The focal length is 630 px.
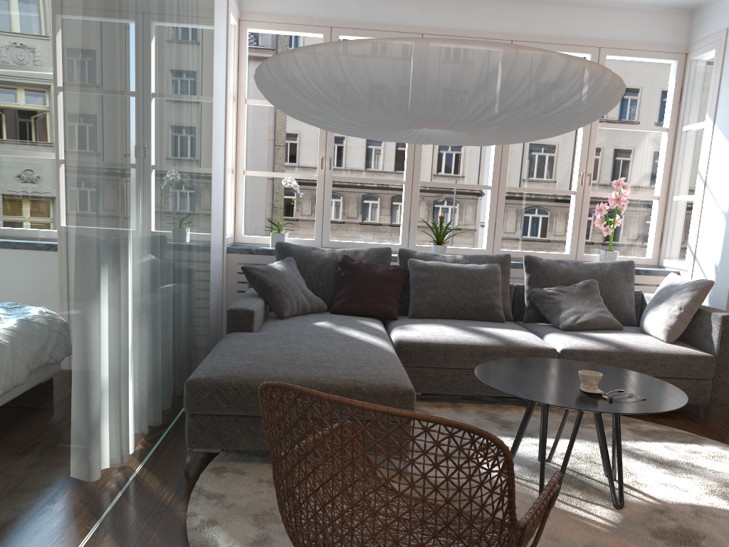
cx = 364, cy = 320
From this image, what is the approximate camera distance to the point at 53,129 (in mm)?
1698

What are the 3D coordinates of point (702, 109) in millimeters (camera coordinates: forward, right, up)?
(43329, 23249, 14553)

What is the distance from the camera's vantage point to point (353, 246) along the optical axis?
501 cm

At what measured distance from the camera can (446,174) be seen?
57.2 m

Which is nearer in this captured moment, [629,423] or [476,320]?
[629,423]

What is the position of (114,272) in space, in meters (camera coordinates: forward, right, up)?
(2.23, -0.89, 0.17)

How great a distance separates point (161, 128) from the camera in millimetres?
2747

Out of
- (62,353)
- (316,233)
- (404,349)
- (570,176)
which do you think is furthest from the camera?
(570,176)

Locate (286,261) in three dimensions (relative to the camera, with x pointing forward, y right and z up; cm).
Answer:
(424, -52, 40)

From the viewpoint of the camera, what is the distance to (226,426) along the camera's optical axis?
8.64 ft

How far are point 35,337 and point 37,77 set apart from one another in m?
0.66

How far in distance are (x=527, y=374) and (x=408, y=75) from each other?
4.49 feet

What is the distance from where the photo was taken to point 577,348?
145 inches

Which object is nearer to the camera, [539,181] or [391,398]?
[391,398]

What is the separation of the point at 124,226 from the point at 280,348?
3.33 ft

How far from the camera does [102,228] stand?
2100 mm

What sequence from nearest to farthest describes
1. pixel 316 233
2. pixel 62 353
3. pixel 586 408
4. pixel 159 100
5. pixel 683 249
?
pixel 62 353
pixel 586 408
pixel 159 100
pixel 316 233
pixel 683 249

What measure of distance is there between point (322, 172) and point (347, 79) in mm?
2886

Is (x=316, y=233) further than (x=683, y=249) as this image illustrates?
No

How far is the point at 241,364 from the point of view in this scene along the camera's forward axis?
277 centimetres

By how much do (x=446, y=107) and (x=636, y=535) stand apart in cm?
167

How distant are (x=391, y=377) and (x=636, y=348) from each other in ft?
5.95

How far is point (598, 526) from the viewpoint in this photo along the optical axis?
7.72 feet
